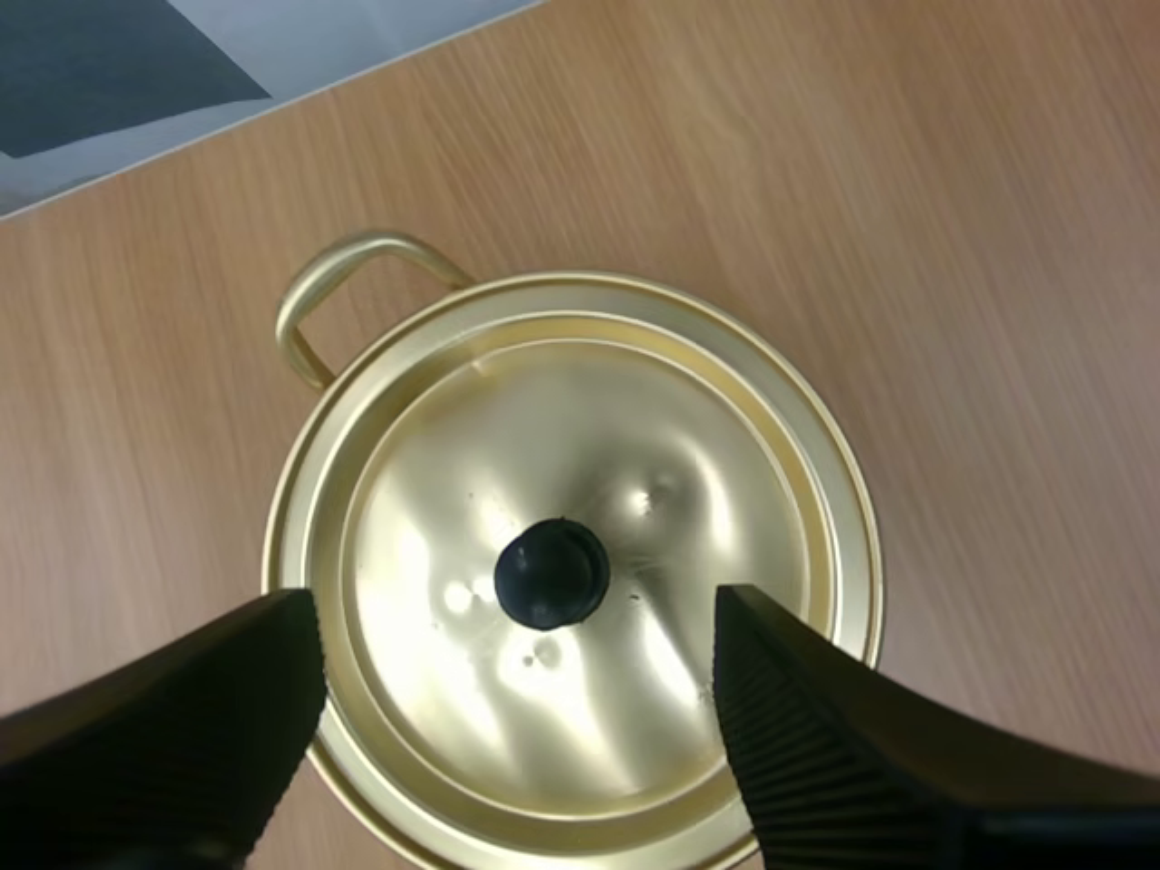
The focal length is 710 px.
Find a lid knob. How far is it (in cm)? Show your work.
Location: (553, 570)
Opposite edges: (495, 588), (607, 560)
Apparent size = √((607 - 495)² + (588 - 560)²) = 115 px
Physical size ≈ 2.9 cm
Depth = focal length × physical size / apparent size = 710 × 2.9 / 115 = 17.9 cm
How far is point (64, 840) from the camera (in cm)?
6.5
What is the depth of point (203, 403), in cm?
29.0
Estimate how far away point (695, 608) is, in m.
0.192
